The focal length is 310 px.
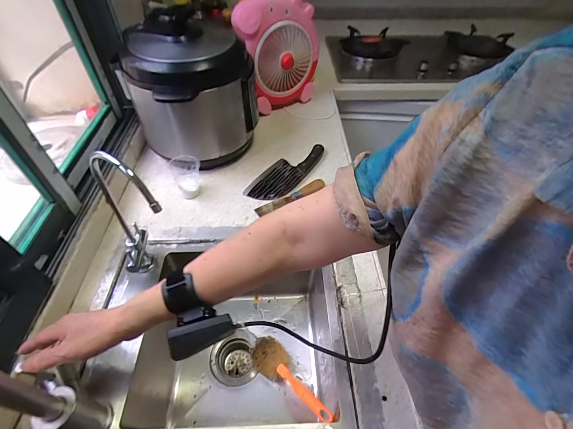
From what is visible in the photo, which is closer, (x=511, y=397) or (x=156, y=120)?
(x=511, y=397)

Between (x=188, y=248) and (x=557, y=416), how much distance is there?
583 millimetres

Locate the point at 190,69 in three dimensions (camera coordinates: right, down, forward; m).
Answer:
(-0.190, -0.288, 0.612)

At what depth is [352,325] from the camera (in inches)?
20.25

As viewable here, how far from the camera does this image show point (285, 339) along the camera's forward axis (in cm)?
67.6

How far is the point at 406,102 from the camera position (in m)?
1.192

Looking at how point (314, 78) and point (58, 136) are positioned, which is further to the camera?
point (314, 78)

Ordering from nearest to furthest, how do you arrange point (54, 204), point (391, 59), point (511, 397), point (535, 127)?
point (535, 127) → point (511, 397) → point (54, 204) → point (391, 59)

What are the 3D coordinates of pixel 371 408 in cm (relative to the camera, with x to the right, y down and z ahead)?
(12.0, 27.2, 43.3)

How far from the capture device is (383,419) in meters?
0.425

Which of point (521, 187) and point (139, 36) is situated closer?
point (521, 187)

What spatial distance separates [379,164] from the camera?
261mm

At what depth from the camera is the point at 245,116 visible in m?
0.796

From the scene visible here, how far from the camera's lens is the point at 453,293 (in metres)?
0.228

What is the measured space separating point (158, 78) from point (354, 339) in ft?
1.966

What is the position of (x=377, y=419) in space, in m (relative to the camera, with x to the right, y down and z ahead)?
(0.126, 0.282, 0.425)

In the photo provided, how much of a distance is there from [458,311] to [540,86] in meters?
0.161

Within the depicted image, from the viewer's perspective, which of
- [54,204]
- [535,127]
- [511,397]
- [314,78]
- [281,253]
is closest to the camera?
[535,127]

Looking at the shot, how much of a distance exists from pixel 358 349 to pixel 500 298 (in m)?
0.323

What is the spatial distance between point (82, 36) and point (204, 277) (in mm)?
680

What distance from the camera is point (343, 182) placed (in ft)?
0.940

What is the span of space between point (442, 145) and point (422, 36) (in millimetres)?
1398

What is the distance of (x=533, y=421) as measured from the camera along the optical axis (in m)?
0.201
